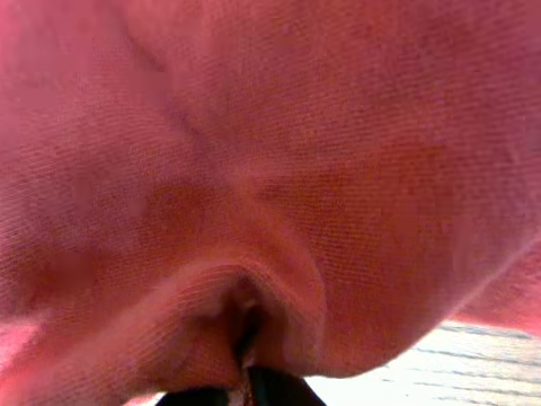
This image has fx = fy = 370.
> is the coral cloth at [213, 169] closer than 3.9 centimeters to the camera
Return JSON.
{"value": false}
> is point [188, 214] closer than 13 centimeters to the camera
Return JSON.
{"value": true}
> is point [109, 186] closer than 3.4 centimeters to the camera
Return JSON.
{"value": false}
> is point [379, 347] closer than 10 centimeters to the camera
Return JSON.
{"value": true}
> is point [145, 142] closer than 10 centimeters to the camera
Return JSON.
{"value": true}
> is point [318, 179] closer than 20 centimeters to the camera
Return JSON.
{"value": true}
